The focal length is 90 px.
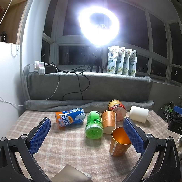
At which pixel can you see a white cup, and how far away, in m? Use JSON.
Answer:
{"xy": [138, 114], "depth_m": 0.363}

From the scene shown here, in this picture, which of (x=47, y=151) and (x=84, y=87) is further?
(x=84, y=87)

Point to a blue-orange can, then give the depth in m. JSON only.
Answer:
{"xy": [69, 117], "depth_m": 0.323}

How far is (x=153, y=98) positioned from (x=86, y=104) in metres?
0.53

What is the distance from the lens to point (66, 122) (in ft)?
1.03

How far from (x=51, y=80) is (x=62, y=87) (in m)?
0.08

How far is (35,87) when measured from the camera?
43.0 centimetres

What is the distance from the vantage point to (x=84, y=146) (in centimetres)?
24.7

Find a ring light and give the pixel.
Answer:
(99,26)

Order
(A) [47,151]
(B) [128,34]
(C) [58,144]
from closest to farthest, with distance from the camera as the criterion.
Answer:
(A) [47,151] → (C) [58,144] → (B) [128,34]

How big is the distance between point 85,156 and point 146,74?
1.58 meters

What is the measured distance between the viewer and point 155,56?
1.20m

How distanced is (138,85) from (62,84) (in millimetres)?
470

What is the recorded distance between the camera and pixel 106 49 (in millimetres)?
1097

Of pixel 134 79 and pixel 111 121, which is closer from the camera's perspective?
pixel 111 121

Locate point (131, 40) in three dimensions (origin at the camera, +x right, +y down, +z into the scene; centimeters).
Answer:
(66.1, -82.8, 111.4)

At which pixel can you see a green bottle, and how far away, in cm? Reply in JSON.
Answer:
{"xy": [94, 126], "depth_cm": 26.6}

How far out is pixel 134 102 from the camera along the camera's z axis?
485 mm

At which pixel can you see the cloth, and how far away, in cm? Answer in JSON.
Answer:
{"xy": [67, 147], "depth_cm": 23.7}

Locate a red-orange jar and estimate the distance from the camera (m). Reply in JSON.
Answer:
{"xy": [117, 109], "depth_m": 0.373}

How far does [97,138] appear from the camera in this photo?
27.6 cm

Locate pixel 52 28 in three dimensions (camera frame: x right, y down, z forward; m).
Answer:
(-0.519, -0.869, 0.873)

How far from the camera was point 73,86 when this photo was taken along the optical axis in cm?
45.5
